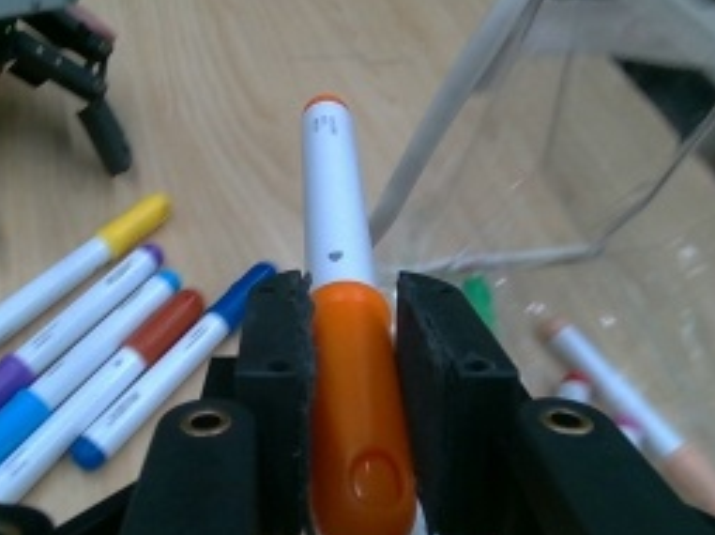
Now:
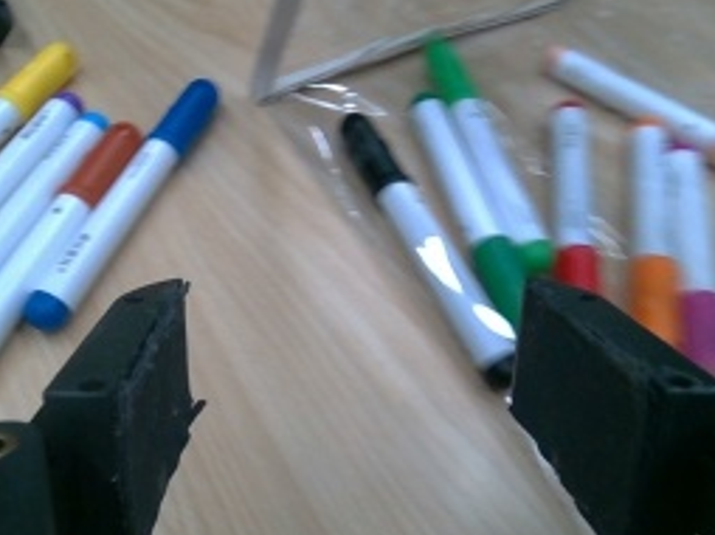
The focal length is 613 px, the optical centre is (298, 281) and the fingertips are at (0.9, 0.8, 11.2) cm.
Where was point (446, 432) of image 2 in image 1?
out of view
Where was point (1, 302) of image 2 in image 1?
[54, 439]
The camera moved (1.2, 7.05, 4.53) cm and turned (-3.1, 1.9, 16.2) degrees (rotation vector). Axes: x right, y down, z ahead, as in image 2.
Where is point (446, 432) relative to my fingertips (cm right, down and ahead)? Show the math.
Same point in image 1: out of view, so can't triangulate
Depth by eye: about 20.2 cm
Right of the camera = (x - centre x) * depth / focal length = (446 - 298) * 20.2 / 613 = 4.9 cm
Down from the camera = (y - centre y) * depth / focal length = (432 - 281) * 20.2 / 613 = 5.0 cm
From the fingertips = (right, down, depth) - fingertips = (4.9, 5.0, 20.2) - (0.9, 0.8, 11.2) = (4.0, 4.2, 9.0) cm
Between the fingers? no
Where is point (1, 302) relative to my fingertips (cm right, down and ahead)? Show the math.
Same point in image 1: (54, 439)
Lens distortion: small
Without the rotation = (54, 439) rotated by (3.1, -1.9, -16.2) degrees = (84, 470)
Parallax in y = 470 - 302 = 168 px
Pixels from centre = 470 - 281 = 189 px
Depth = (focal length * move down - pixels from centre * move ahead) / parallax = (613 * 7.05 - 189 * 4.53) / 168 = (4321.65 - 856.17) / 168 = 3465.48 / 168 = 20.6 cm
Right of the camera = (x - centre x) * depth / focal length = (1 - 298) * 20.6 / 613 = -10.0 cm
Down from the camera = (y - centre y) * depth / focal length = (302 - 281) * 20.6 / 613 = 0.7 cm
From the fingertips = (right, down, depth) - fingertips = (-10.0, 0.7, 20.6) - (0.9, 0.8, 11.2) = (-10.9, -0.1, 9.4) cm
Between the fingers? no
